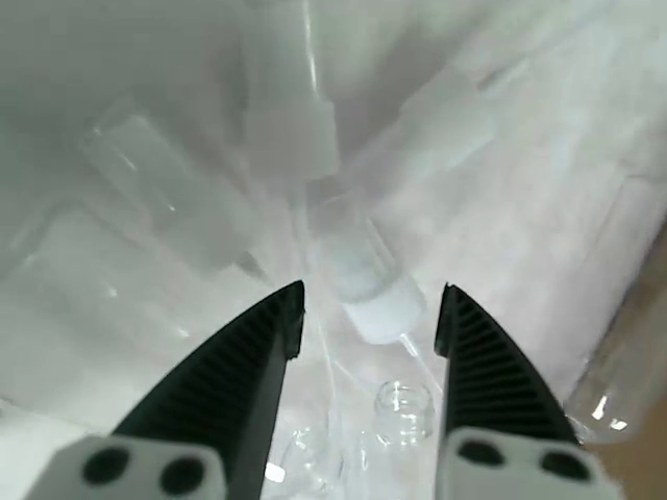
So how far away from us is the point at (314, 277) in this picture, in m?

0.158 m

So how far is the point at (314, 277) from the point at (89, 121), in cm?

8.0 cm

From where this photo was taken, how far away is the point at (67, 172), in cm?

12.0 cm

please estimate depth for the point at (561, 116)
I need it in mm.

175 mm

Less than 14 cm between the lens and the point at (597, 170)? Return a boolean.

false

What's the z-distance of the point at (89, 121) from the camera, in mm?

118 mm

